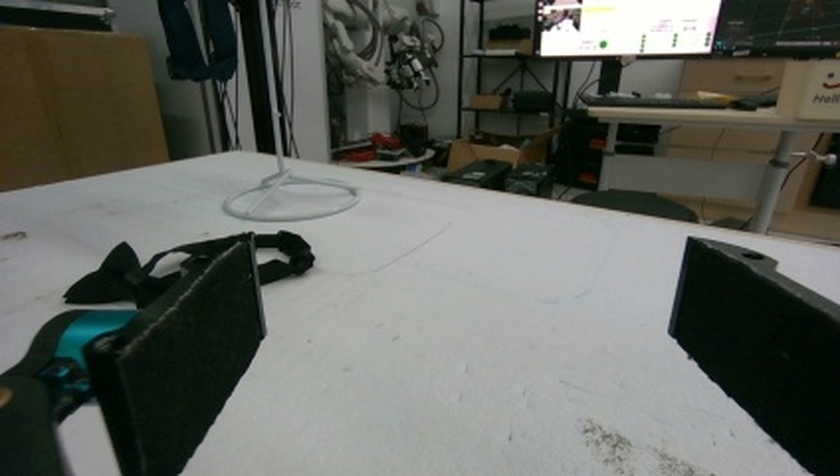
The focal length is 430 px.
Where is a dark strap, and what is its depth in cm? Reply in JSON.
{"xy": [123, 282], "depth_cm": 25.4}
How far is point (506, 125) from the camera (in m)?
3.176
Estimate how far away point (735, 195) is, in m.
1.660
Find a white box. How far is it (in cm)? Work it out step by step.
Position in the image: (809, 94)
Opposite edges: (808, 62), (808, 118)
Size in pixels = 118 - 62 = 56 px
Actual size ≈ 14.1 cm
Distance from the camera = focal length × actual size / size in pixels = 430 × 14.1 / 56 = 108.3 cm
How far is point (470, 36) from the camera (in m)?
3.175
